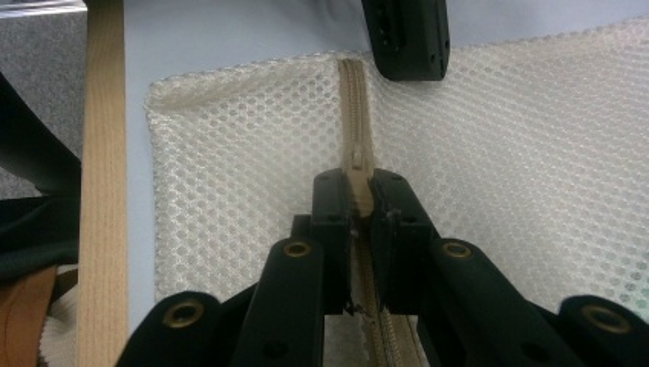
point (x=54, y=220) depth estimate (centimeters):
21.7
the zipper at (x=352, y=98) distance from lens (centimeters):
12.7
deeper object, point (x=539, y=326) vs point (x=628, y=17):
point (x=628, y=17)
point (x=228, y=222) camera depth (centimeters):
11.4
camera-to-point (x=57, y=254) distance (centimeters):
19.6
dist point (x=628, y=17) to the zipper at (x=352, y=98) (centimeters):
14.7
